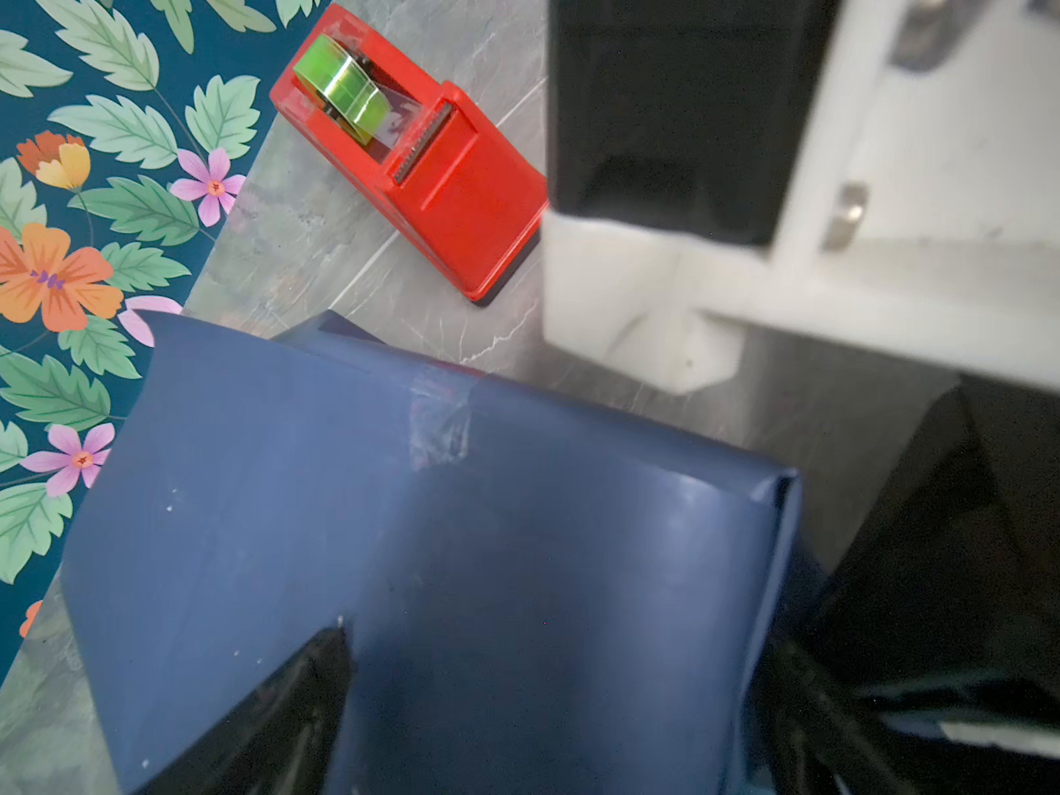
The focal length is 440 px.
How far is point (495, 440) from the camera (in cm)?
9.1
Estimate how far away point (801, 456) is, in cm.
13.5
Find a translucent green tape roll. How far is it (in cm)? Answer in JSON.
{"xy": [340, 87], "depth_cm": 19.5}
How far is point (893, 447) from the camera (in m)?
0.125
